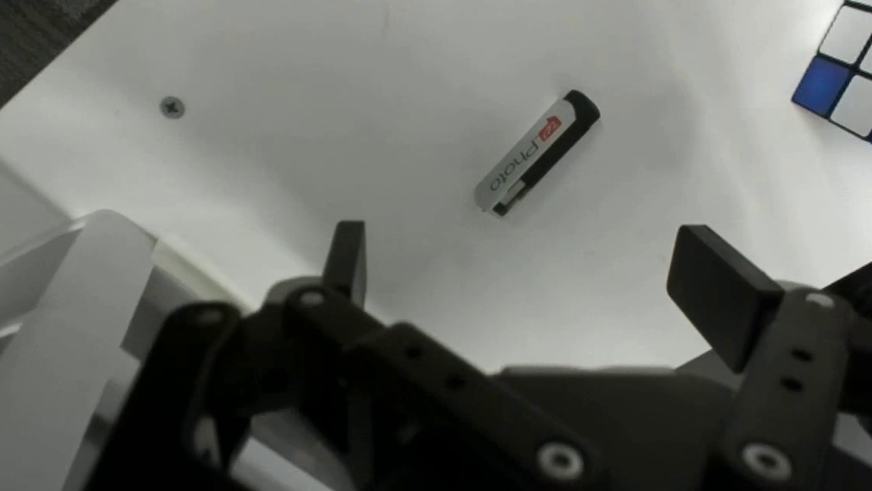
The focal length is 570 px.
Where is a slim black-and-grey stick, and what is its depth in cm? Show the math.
Position in the image: (537, 154)
Endpoints: (483, 209), (589, 98)
Size in the image = sqrt((589 - 483)**2 + (209 - 98)**2) = 153 px
Actual size ~ 5.7 cm
Depth = focal length * actual size / size in the image = 570 * 5.7 / 153 = 21.2 cm
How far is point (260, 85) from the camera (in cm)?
19.4
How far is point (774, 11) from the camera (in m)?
0.205
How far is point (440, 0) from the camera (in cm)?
18.8
